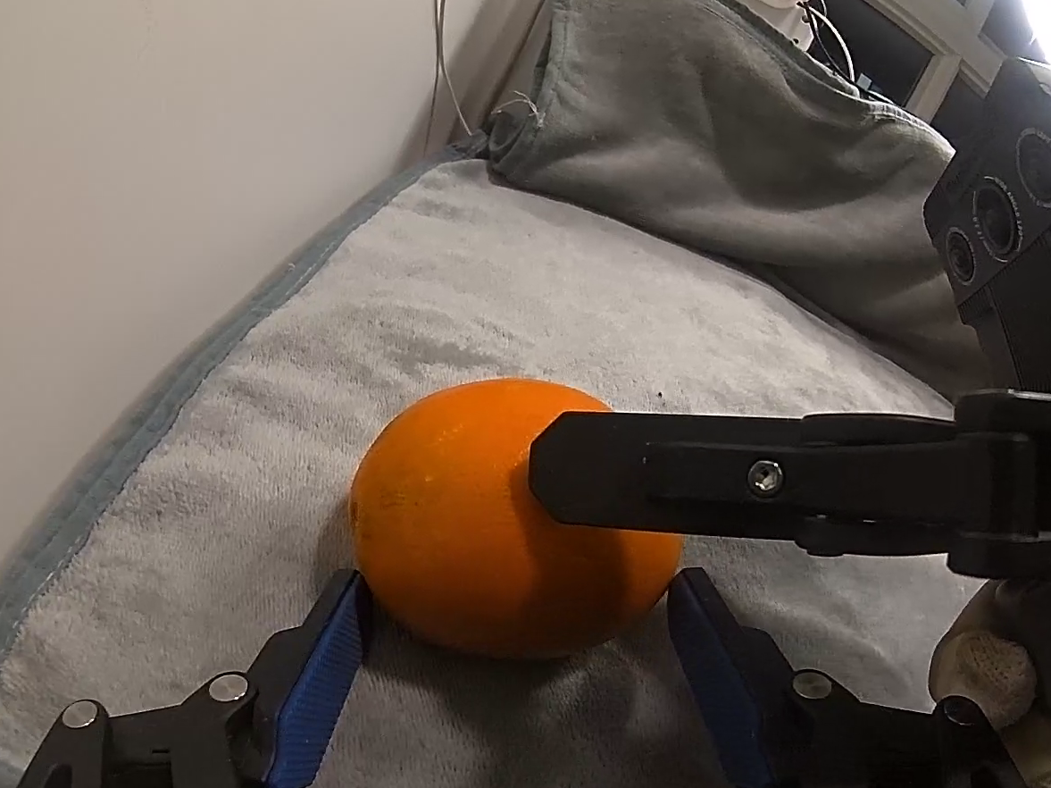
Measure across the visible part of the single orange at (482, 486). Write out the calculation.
Actual size ≈ 6.1 cm
Endpoints: (430, 394), (576, 653)
Size in the image = √((576 - 430)² + (653 - 394)²) = 297 px
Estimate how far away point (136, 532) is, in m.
0.109
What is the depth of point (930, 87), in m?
0.753
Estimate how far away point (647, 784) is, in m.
0.110
